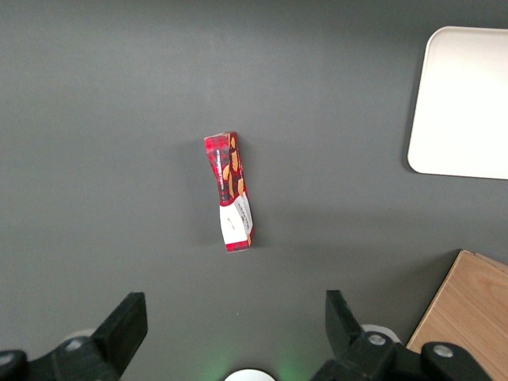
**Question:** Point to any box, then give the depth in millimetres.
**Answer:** (x=230, y=190), 548mm

